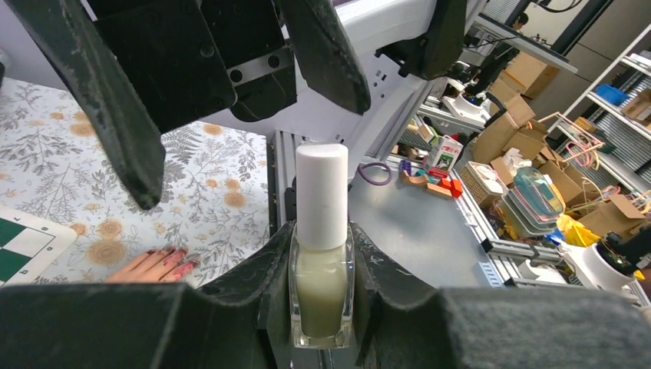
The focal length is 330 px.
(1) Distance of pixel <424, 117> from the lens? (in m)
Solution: about 1.326 meters
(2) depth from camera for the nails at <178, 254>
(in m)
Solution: about 0.474 meters
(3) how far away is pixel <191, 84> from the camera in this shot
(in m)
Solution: about 0.150 meters
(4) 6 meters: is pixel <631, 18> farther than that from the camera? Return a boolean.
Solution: false
